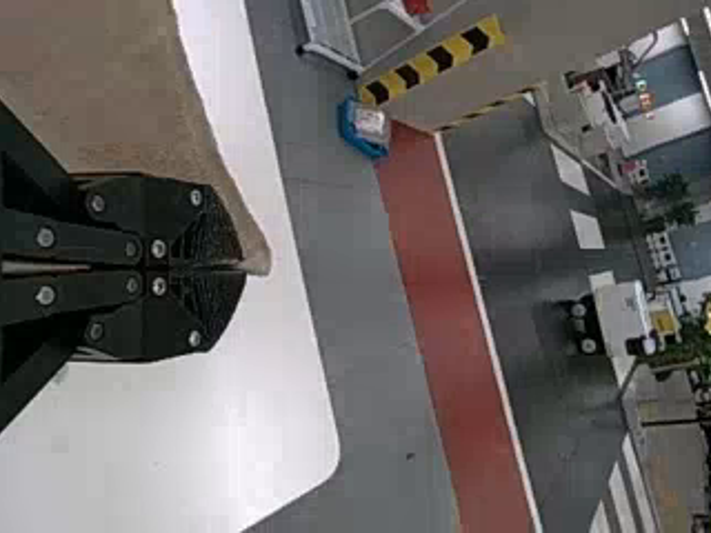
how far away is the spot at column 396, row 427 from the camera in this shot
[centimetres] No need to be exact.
207 centimetres
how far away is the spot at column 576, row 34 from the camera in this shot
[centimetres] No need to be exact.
222 centimetres
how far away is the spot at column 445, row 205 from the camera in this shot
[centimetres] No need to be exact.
308 centimetres
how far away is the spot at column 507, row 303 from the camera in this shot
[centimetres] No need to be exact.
351 centimetres
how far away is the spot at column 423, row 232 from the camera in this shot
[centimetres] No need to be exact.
274 centimetres
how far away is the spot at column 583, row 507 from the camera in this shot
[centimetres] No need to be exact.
367 centimetres
